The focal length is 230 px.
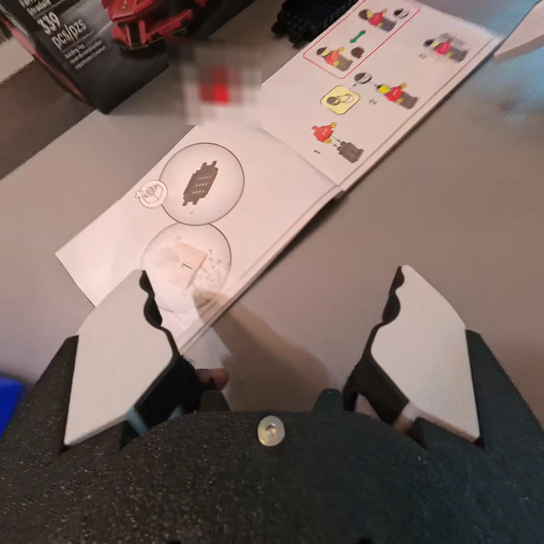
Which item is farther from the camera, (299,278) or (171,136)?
(171,136)

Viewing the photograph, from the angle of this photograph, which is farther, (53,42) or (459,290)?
(53,42)

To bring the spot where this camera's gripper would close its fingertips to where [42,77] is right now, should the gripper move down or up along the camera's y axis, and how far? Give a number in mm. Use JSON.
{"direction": "up", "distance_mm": 204}

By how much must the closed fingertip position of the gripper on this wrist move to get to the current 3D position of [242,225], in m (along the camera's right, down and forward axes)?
(-0.022, -0.026, 0.025)

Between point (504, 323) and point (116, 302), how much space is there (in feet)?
0.665

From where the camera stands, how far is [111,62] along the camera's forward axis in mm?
197

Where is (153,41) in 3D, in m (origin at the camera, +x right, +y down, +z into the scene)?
(-0.106, -0.208, 0.206)

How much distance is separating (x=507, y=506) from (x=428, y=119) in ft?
0.734

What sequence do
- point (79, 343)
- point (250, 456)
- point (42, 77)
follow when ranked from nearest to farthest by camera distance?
point (250, 456) → point (79, 343) → point (42, 77)

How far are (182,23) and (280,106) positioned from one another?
126mm

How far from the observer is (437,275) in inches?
5.69

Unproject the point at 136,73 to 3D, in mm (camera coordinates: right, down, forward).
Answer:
(-127, -187, 214)

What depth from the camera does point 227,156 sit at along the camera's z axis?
189mm

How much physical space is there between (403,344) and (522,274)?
13.0 centimetres

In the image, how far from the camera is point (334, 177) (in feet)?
0.558

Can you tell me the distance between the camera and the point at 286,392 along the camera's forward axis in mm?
137

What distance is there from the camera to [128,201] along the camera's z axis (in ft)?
0.622

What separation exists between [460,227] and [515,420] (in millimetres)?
135

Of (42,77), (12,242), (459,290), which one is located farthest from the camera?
(42,77)

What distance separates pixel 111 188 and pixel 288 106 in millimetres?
168

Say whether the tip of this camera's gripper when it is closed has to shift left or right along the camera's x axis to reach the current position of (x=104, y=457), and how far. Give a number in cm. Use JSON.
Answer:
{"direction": "left", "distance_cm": 3.6}

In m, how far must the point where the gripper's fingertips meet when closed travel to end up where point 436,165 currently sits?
0.139

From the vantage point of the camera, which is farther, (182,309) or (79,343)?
(182,309)

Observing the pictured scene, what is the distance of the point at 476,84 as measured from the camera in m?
0.179

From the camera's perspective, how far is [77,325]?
0.164 metres

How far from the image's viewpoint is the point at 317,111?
0.191 meters

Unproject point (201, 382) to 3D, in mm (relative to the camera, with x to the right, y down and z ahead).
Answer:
(-44, 68, 140)
